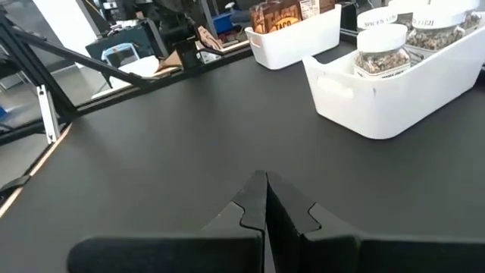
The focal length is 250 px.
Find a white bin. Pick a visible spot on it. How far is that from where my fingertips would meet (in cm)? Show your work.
Where the fingertips would meet: pixel (267, 179), depth ≈ 10.9 cm
White bin: pixel (280, 48), depth ≈ 52.8 cm
Ahead = object depth − fingertip depth = 52.8 − 10.9 = 41.9 cm
Right of the fingertips ≈ 7.0 cm
Down from the fingertips ≈ -21.1 cm
Distance = √(ahead² + right² + down²) = √(41.9² + 7.0² + (-21.1)²) = 47.4 cm
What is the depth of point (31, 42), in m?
0.564
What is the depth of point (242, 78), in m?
0.569
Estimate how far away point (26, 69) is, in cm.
58.2
